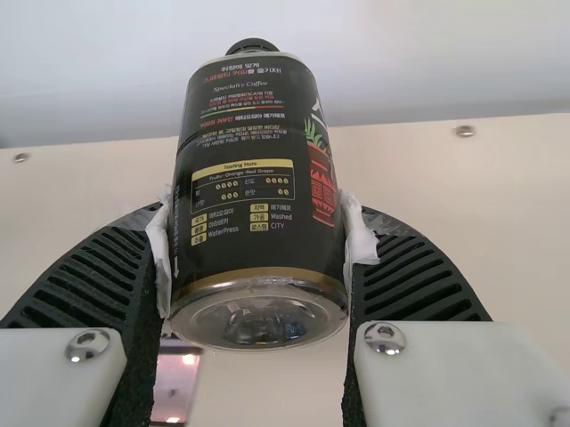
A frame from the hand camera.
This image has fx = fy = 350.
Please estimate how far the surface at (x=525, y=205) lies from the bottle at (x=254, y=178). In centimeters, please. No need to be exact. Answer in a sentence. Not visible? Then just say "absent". That's roughly 22 centimetres.
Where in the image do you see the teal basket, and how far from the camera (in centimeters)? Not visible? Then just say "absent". absent
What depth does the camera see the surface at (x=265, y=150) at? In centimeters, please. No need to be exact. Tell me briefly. 10 centimetres, roughly.
